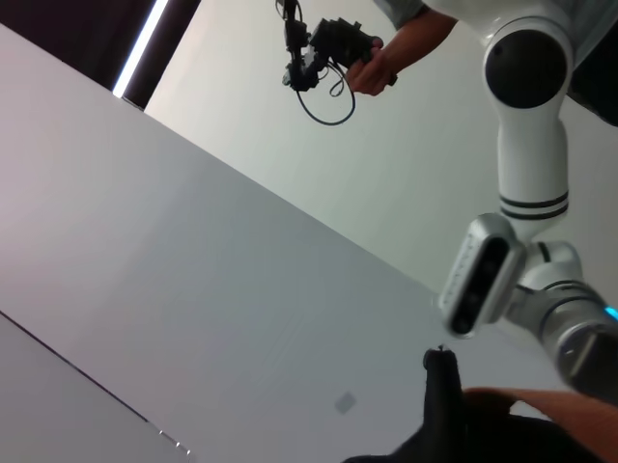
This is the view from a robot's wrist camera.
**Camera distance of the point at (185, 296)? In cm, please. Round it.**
87 cm

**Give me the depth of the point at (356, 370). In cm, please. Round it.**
83 cm

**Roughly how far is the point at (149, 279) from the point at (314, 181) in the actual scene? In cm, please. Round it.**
70 cm

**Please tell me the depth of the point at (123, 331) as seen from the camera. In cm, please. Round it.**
87 cm

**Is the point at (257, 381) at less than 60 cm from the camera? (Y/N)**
N

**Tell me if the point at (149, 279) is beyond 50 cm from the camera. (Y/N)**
Y

